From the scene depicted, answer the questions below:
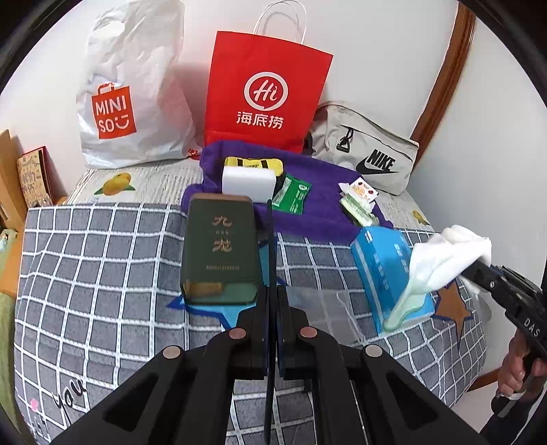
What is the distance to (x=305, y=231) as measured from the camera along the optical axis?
0.315m

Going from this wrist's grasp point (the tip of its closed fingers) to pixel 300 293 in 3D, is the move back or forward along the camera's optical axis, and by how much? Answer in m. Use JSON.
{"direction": "forward", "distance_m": 0.129}

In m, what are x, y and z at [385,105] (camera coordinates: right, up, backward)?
(0.371, 0.424, -0.498)

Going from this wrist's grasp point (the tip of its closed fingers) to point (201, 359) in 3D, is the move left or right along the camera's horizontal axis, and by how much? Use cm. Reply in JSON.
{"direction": "left", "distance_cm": 2.7}

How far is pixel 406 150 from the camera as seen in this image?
18.44 inches

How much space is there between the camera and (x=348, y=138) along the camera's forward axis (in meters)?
0.425

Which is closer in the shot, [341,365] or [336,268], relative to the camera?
[341,365]

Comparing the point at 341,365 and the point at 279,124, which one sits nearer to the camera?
the point at 341,365

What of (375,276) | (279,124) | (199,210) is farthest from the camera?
(279,124)

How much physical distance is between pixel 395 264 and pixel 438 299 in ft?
0.626

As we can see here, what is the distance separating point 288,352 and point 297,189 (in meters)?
0.353

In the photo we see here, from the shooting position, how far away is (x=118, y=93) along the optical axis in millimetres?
201

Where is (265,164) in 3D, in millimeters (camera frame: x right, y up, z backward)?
(-9, 139, -382)

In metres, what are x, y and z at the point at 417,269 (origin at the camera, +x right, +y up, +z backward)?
(0.116, -0.025, -0.134)

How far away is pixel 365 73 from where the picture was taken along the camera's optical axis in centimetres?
41.3

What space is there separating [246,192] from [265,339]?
26.4cm

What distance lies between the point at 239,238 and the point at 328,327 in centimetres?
15.3

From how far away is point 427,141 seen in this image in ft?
1.837

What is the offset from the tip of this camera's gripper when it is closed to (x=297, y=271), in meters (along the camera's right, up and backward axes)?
(0.037, -0.011, -0.148)

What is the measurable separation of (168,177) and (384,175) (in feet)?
1.668

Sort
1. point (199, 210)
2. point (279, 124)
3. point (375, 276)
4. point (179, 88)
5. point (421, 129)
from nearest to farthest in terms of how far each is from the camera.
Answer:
point (199, 210) < point (375, 276) < point (179, 88) < point (279, 124) < point (421, 129)

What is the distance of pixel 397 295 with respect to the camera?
0.225 m

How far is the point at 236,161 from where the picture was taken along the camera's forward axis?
37.0 centimetres

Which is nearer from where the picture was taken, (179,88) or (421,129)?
(179,88)

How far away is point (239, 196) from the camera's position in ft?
0.843

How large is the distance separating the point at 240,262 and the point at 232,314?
7.0 centimetres

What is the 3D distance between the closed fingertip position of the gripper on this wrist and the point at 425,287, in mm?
127
